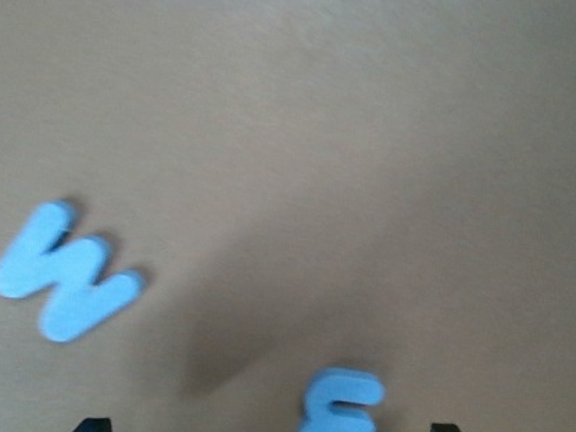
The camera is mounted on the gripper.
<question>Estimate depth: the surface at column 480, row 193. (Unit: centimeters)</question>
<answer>About 17.6 centimetres.</answer>
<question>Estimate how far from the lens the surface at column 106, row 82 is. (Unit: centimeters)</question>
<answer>About 16.7 centimetres.</answer>
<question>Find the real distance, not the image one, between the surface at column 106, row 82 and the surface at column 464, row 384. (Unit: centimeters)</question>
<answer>About 15.3 centimetres.</answer>
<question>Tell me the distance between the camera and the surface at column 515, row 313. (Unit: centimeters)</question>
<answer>About 18.0 centimetres.</answer>
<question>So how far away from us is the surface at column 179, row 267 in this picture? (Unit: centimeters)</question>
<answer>About 17.3 centimetres.</answer>
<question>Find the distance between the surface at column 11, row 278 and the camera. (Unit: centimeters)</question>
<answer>About 16.4 centimetres.</answer>
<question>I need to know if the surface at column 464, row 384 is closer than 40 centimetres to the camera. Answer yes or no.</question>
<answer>Yes.</answer>
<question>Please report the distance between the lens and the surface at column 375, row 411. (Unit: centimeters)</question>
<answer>About 18.0 centimetres.</answer>
